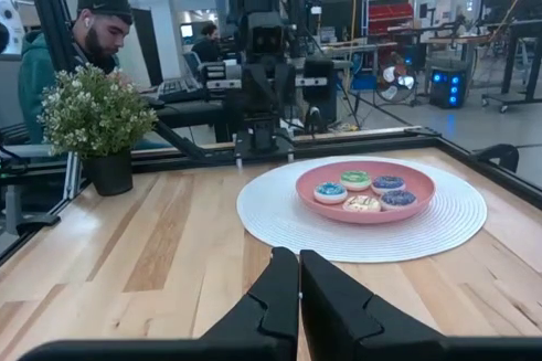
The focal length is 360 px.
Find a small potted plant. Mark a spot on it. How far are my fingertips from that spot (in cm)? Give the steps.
Where the fingertips would meet: at (297, 264), depth ~ 10.9 cm
Small potted plant: at (98, 117), depth ~ 55.6 cm
Ahead = object depth - fingertip depth = 55.6 - 10.9 = 44.7 cm
Right of the fingertips ~ -26.4 cm
Down from the fingertips ~ -15.1 cm
Total distance = sqrt(ahead**2 + right**2 + down**2) = sqrt(44.7**2 + (-26.4)**2 + (-15.1)**2) = 54.1 cm
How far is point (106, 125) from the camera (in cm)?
55.7
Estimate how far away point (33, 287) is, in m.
0.411
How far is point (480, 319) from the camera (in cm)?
31.5
